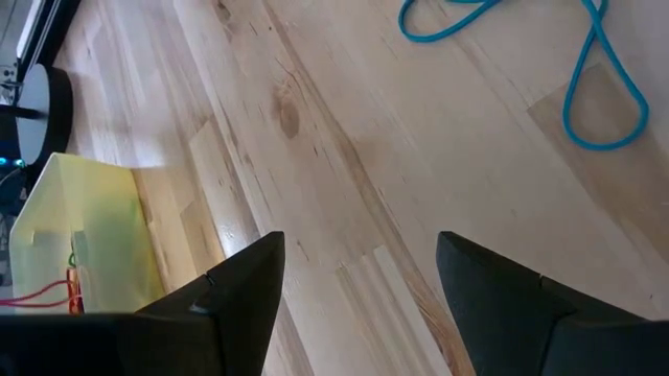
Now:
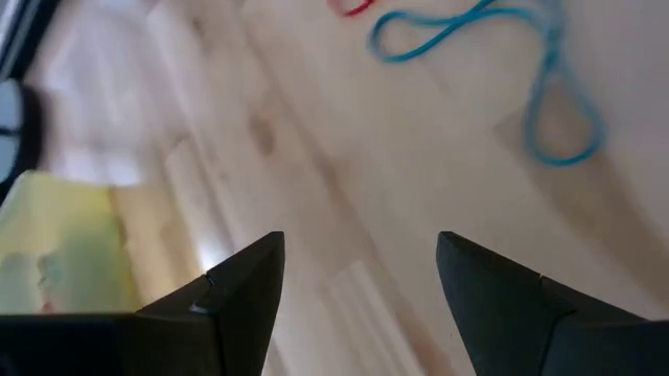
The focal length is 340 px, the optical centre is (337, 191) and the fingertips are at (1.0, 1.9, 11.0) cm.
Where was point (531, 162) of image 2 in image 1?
[569, 147]
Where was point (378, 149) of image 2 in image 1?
[405, 132]
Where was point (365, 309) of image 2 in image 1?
[386, 293]
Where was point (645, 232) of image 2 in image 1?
out of view
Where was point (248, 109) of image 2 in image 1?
[271, 92]
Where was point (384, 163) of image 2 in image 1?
[410, 146]
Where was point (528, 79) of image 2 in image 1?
[569, 59]
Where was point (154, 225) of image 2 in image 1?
[176, 206]
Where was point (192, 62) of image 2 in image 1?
[216, 45]
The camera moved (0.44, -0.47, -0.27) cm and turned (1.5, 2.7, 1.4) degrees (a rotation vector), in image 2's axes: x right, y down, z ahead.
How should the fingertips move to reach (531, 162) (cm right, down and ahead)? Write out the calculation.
Match in image 1: (569, 147)
Lens distortion: small
Corrected for the turn = (569, 147) rotated by (-1.5, -2.7, -1.4) degrees = (545, 152)
Disparity in x = 545 - 531 = 14 px
Pixels from centre = 545 - 337 = 208 px
Depth = (focal length * move right - pixels from centre * move ahead) / disparity = (340 * 0.44 - 208 * (-0.27)) / 14 = (149.6 - (-56.16)) / 14 = 205.76 / 14 = 14.7 cm
Right of the camera = (x - centre x) * depth / focal length = (531 - 337) * 14.7 / 340 = 8.4 cm
Down from the camera = (y - centre y) * depth / focal length = (162 - 191) * 14.7 / 340 = -1.3 cm
Offset = (right, down, depth) - fingertips = (8.4, -1.3, 14.7) - (1.0, 1.9, 11.0) = (7.4, -3.2, 3.7) cm
Is that point where the fingertips would close? no
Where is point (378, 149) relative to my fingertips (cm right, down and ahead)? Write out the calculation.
Match in image 1: (405, 132)
Lens distortion: small
Corrected for the turn = (405, 132) rotated by (-1.5, -2.7, -1.4) degrees = (387, 140)
Disparity in x = 387 - 378 = 9 px, too small to triangulate
Depth: about 19.1 cm
Right of the camera = (x - centre x) * depth / focal length = (378 - 337) * 19.1 / 340 = 2.3 cm
Down from the camera = (y - centre y) * depth / focal length = (149 - 191) * 19.1 / 340 = -2.4 cm
Offset = (right, down, depth) - fingertips = (2.3, -2.4, 19.1) - (1.0, 1.9, 11.0) = (1.3, -4.3, 8.1) cm
Is that point where the fingertips would close? no
